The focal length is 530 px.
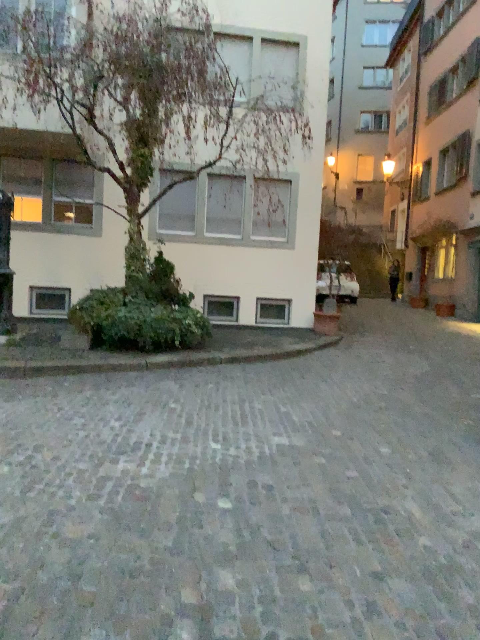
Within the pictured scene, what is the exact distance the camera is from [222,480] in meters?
3.27

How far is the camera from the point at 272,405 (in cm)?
488

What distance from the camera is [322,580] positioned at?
2.26 metres

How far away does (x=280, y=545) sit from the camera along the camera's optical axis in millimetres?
2525

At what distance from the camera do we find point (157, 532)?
257cm

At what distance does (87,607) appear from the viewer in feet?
6.52

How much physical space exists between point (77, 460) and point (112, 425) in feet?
2.23

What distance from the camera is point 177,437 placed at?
3963 millimetres

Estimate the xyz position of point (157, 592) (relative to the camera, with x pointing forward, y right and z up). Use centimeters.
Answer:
(209, -32, -110)

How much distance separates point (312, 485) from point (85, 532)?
1414 mm

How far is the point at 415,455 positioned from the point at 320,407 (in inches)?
42.9

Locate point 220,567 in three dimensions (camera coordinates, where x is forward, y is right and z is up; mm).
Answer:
(2305, -83, -1107)

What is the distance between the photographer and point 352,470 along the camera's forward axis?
358 centimetres

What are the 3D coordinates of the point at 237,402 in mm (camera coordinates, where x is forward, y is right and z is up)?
(4957, -14, -837)

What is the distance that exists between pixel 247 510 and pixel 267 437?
1.21 meters

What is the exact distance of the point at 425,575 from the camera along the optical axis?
2.36 meters
